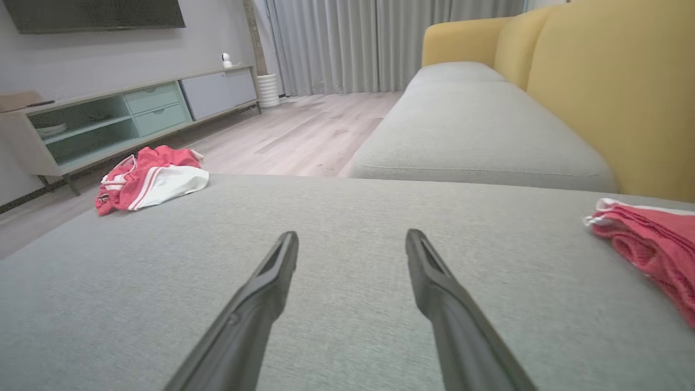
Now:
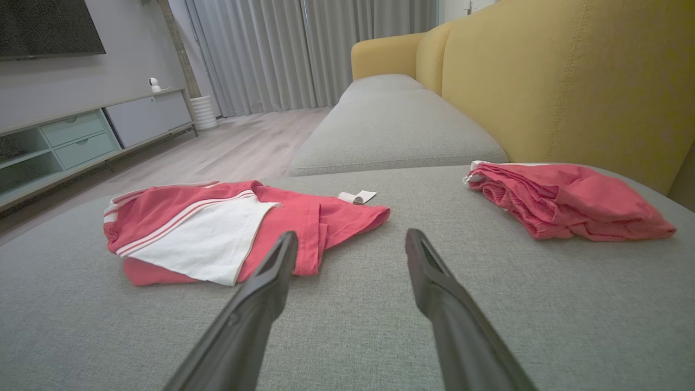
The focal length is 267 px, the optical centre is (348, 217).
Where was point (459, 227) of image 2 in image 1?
[586, 292]
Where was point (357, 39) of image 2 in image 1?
[431, 21]
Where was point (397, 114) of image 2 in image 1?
[479, 112]
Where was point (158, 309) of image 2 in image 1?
hidden
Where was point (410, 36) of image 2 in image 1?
[492, 21]
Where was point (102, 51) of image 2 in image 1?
[182, 25]
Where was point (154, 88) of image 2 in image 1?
[225, 63]
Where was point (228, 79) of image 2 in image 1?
[294, 58]
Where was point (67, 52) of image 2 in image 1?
[151, 25]
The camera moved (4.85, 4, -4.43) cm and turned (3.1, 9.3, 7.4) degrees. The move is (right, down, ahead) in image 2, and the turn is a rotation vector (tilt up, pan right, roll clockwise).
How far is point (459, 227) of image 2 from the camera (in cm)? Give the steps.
Match in image 1: (586, 292)
Lens distortion: too large to triangulate
Depth by eye ≈ 28.7 cm
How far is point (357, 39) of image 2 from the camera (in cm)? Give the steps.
Match in image 1: (431, 21)
Lens distortion: small
Without the rotation = (431, 21) rotated by (-3.1, -9.3, -7.4) degrees = (360, 42)
Disparity in x = 360 - 357 = 3 px, too small to triangulate
Depth by eye ≈ 322.7 cm
